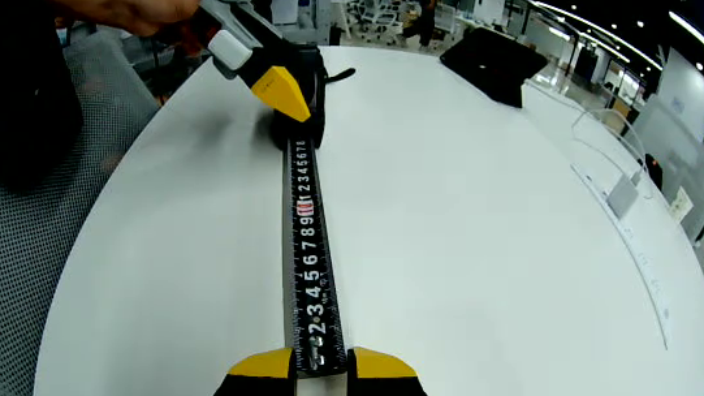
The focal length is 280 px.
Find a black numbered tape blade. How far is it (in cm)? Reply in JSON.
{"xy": [315, 331], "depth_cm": 11.8}
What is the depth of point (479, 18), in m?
3.512
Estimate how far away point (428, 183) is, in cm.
22.3
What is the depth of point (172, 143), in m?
0.255
